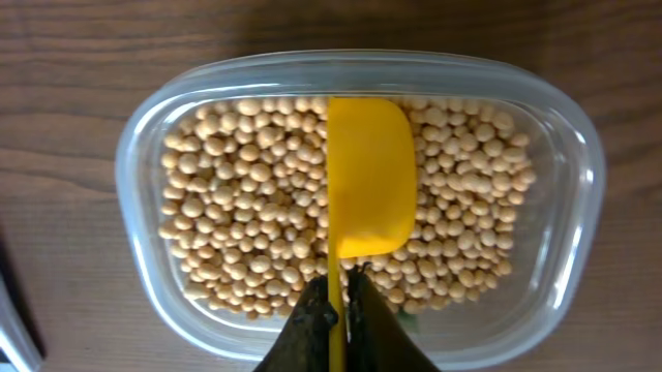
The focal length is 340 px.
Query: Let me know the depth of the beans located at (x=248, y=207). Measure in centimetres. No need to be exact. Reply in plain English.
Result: I'd say 13 cm.
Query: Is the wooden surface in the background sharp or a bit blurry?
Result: A bit blurry
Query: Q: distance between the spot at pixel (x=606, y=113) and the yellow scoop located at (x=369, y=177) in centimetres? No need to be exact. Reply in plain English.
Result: Looks like 14 cm.
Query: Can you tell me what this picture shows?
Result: A yellow scoop held by a dark gripper is over a clear plastic tub of round beige beans on a brown wooden surface.
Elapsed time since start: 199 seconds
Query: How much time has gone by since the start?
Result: 199 seconds
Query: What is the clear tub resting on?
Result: A brown wooden surface
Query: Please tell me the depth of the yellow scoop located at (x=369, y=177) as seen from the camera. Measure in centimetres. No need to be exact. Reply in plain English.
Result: I'd say 11 cm.
